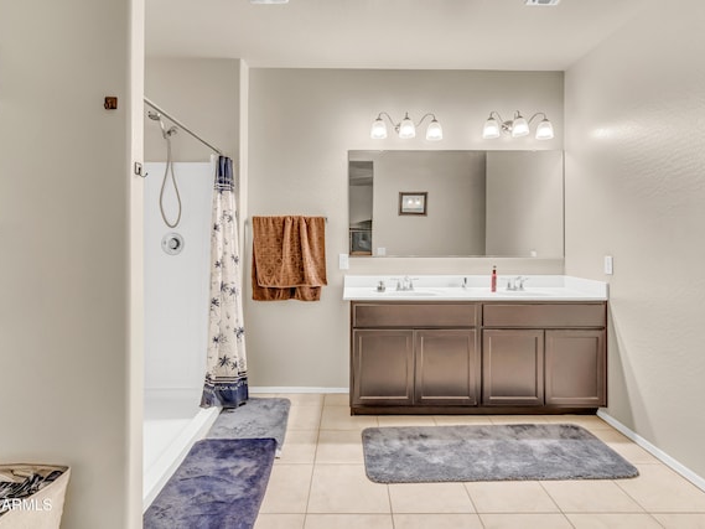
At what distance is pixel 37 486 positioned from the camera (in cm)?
150

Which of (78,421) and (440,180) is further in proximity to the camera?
(440,180)

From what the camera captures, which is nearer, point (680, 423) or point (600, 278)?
point (680, 423)

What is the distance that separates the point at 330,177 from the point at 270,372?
162cm

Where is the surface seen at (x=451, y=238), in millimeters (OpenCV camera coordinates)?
(788, -206, 3580)

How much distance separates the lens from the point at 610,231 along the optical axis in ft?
9.80

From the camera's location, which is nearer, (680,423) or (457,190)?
(680,423)

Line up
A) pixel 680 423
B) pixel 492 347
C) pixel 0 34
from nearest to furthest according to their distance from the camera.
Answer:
pixel 0 34, pixel 680 423, pixel 492 347

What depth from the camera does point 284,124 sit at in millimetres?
3601

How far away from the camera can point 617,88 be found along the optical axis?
2896 mm

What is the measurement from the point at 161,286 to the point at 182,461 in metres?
1.52

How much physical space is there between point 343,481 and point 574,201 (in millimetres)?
2657

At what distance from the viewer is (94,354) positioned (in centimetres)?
159

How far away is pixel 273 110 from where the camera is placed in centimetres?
360

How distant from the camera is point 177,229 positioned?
11.5 feet

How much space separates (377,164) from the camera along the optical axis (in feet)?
11.8

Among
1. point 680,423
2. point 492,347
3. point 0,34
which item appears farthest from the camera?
point 492,347

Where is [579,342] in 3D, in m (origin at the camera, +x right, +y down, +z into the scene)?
(1.55, 0.54, 3.08)

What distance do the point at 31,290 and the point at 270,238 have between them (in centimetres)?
204

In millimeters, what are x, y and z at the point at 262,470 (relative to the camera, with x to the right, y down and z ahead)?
(-464, 1057, 2334)

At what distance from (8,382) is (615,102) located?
11.5 ft

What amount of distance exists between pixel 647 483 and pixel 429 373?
4.32 feet

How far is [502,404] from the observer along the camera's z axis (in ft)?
10.1
